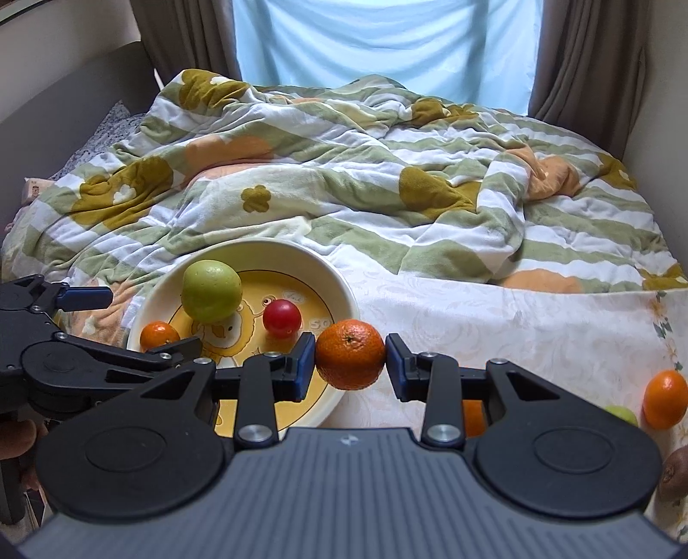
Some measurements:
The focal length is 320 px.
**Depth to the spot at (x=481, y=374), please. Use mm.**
About 90mm

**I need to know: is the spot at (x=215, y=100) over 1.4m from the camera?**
No

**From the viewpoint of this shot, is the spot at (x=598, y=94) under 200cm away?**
Yes

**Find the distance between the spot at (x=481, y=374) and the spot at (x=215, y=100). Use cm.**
About 96.0cm

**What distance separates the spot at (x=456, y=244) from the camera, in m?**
About 0.470m

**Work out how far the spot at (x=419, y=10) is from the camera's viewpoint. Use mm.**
About 941mm

